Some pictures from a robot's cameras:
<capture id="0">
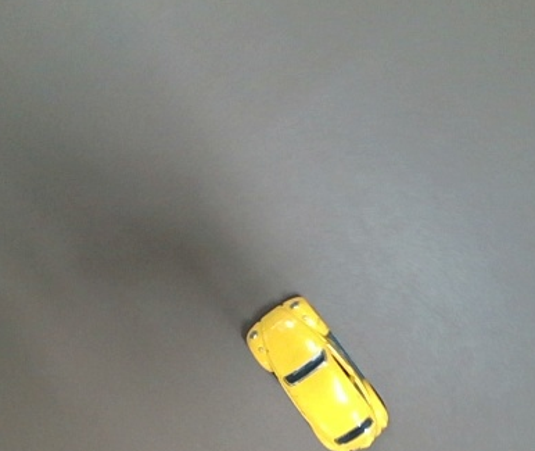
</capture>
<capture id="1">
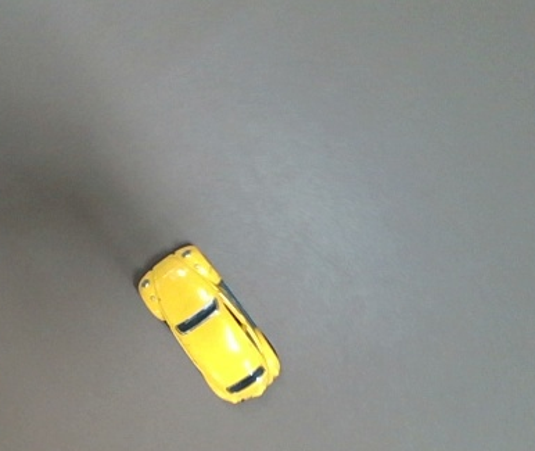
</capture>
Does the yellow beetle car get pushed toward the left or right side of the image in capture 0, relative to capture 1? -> Right.
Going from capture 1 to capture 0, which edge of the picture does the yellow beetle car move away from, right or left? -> Left.
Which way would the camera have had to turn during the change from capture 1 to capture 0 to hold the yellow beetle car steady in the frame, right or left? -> Right.
